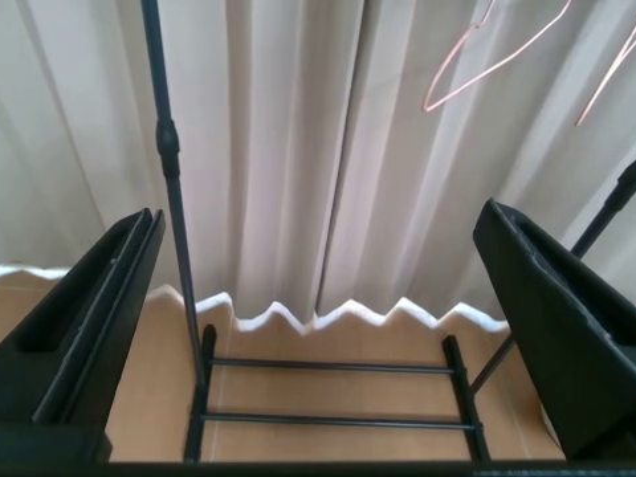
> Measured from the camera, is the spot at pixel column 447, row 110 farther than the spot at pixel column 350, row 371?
no
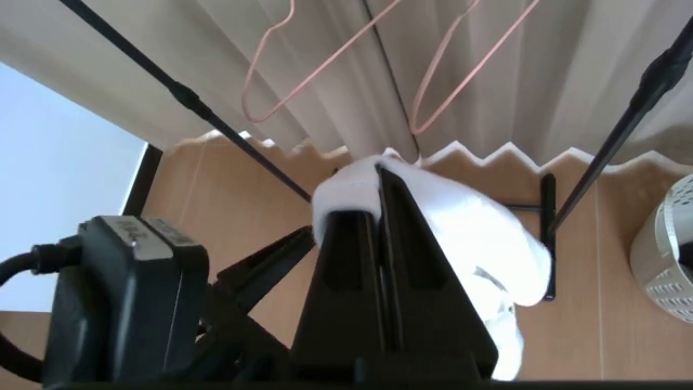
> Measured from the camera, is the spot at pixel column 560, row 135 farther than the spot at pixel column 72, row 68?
no
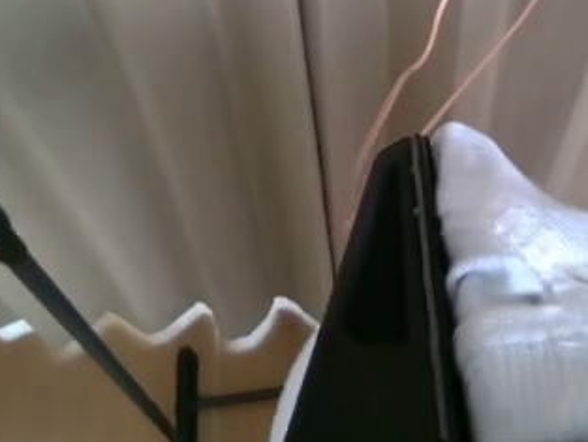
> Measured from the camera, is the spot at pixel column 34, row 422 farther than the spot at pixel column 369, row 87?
yes
